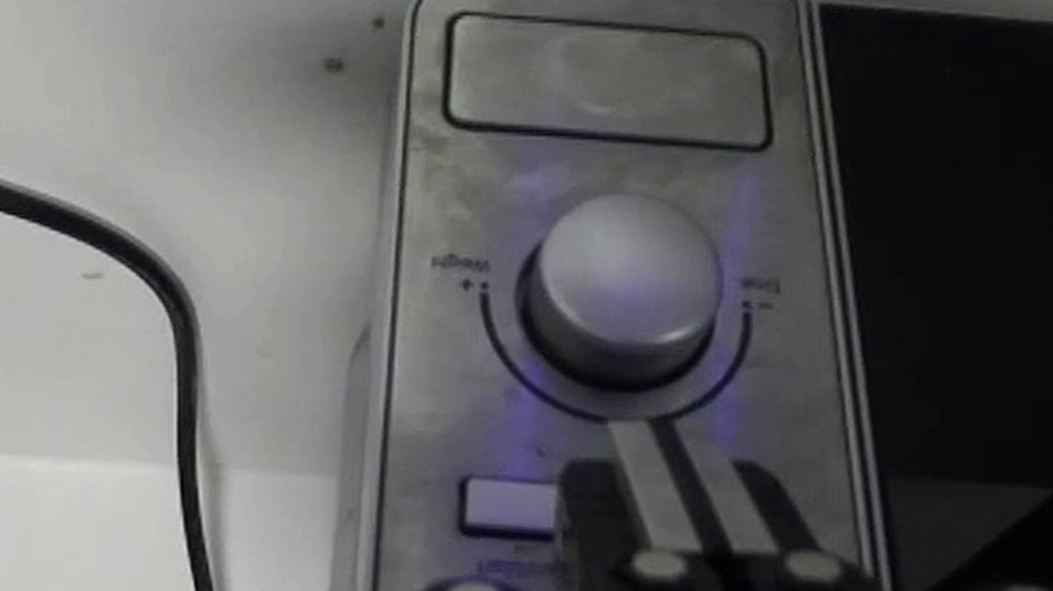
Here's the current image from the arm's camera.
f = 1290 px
Is the knob small enough across to fit a 2 in opening?
Options: Yes | No
Yes
Report the depth value at the knob.
Options: 8.1 in | 16.4 in | 4.0 in | 33.4 in
8.1 in
